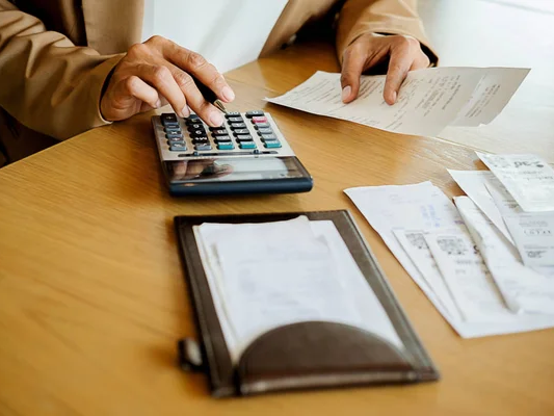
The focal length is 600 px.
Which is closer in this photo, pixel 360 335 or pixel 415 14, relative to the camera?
pixel 360 335

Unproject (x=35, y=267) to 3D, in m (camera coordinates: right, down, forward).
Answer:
(-0.18, 0.04, 0.45)

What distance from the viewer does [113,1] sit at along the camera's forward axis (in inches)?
30.6

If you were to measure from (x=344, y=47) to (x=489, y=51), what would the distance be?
35cm

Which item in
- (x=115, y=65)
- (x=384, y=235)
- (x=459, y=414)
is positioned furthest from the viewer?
(x=115, y=65)

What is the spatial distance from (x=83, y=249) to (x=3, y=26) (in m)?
0.42

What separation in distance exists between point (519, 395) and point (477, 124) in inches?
15.2

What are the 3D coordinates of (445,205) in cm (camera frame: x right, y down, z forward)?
(17, 0, 61)

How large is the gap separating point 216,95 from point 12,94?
0.90 feet

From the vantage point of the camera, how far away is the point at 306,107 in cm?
79

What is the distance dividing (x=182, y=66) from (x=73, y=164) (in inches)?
6.8

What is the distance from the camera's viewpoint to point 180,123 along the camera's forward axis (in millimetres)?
674

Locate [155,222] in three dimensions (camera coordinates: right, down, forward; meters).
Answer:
(-0.11, 0.01, 0.52)

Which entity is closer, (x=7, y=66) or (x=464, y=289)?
(x=464, y=289)

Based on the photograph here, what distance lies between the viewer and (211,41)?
37.5 inches

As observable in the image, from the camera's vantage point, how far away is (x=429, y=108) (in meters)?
0.74

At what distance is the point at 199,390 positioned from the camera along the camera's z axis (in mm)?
364

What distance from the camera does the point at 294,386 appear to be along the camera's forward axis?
1.19 ft

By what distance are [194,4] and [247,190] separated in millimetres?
469

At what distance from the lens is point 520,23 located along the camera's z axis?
1.43 metres

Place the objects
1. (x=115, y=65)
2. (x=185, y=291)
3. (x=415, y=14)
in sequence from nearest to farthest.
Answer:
(x=185, y=291)
(x=115, y=65)
(x=415, y=14)

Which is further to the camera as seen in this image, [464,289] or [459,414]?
[464,289]

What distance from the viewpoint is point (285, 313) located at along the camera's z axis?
417 mm
